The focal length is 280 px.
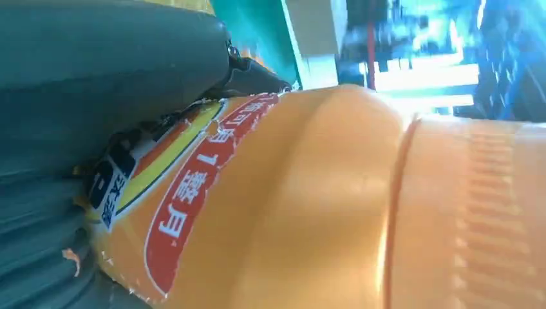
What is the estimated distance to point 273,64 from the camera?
2.278 feet

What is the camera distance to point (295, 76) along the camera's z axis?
32.74 inches

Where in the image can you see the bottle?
[335,206]
